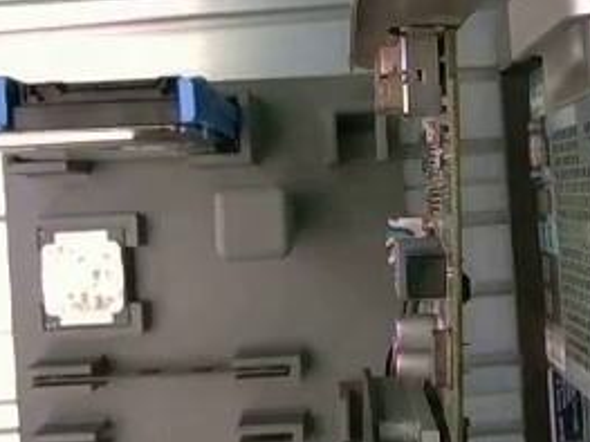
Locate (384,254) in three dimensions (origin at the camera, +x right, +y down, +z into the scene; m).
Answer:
(0.050, 0.019, 0.489)

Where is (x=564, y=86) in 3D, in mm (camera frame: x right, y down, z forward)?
(122, -61, 393)

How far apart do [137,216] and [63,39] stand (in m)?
0.108

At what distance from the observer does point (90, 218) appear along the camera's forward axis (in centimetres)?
48.7

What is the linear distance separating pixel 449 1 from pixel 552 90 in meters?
0.293

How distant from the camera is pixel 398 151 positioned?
48.7 centimetres

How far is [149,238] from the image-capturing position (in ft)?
1.625

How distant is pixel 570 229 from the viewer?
0.400m

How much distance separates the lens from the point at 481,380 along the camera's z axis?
19.34 inches

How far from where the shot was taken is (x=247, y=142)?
45.3 cm

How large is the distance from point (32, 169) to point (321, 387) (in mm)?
193

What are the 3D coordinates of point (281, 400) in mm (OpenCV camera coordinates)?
(-7, 100, 493)

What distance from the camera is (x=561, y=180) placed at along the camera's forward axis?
0.412m

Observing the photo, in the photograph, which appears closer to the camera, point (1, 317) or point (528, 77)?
point (528, 77)

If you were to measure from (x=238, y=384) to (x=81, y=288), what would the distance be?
10.0 centimetres

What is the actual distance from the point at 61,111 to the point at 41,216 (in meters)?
0.164

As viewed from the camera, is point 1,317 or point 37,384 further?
point 1,317

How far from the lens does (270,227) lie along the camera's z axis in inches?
13.79

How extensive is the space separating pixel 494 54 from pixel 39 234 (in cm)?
26.7

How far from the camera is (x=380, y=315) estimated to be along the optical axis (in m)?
0.490
